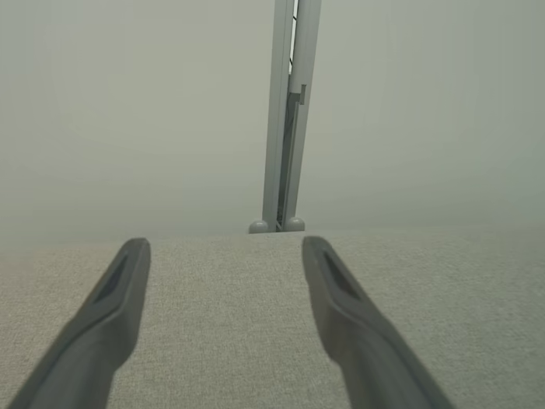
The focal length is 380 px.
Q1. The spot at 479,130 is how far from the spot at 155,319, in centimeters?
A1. 72.6 cm

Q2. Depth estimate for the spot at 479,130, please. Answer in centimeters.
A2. 78.3 cm

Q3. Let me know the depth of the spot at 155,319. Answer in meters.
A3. 0.310 m

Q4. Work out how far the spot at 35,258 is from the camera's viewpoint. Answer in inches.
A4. 15.9 in

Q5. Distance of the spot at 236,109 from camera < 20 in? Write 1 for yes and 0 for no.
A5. 0

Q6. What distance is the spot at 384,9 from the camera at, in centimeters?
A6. 66.3 cm

